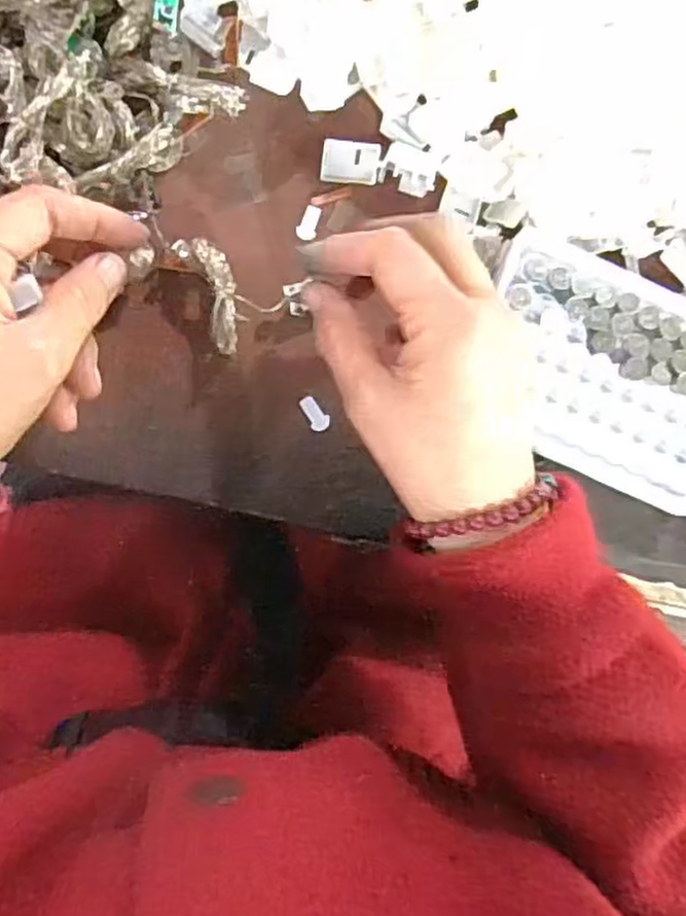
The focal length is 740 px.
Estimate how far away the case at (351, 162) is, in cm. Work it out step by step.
Edge pixels: (320, 162), (382, 162)
Real span ≈ 3.0 cm
Span in the image = 382 − 320 = 62 px
Distance from the camera = focal length × real span ÷ span in the image = 740 × 3.0 ÷ 62 = 35.8 cm
